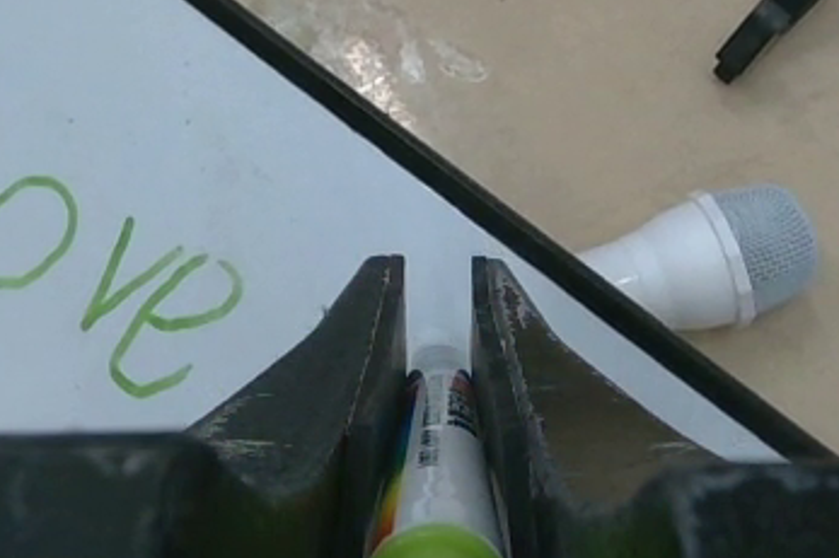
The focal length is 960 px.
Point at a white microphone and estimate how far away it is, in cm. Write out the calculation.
Pixel: (702, 254)
Endpoints: (677, 203), (741, 325)
Apparent size = sqrt((741 - 677)^2 + (325 - 203)^2) = 138 px
True size ≈ 4.6 cm
Depth = focal length * true size / apparent size = 960 * 4.6 / 138 = 32.0 cm
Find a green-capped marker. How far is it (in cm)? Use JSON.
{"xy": [436, 452], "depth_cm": 10.0}
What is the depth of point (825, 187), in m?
0.368
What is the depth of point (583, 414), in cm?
8.8
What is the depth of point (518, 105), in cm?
39.6
